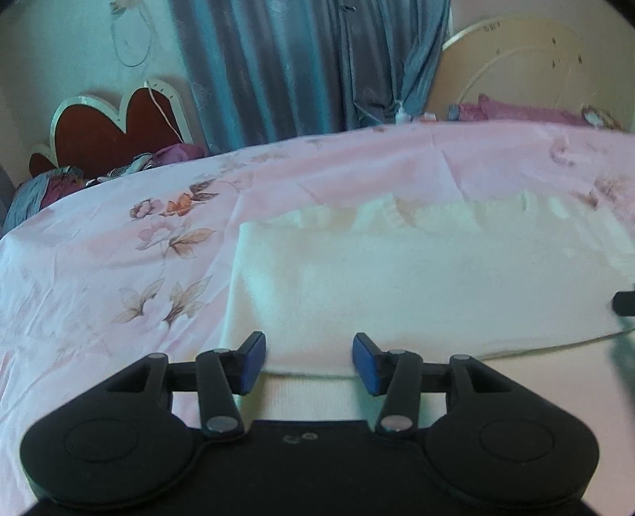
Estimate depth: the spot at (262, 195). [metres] About 0.310 m.
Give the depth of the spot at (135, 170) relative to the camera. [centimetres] About 123.4 cm.
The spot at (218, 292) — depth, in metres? About 0.229 m.
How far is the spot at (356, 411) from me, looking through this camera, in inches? About 5.8 in.
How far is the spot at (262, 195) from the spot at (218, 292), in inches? About 5.1 in.
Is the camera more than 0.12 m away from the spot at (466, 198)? Yes.
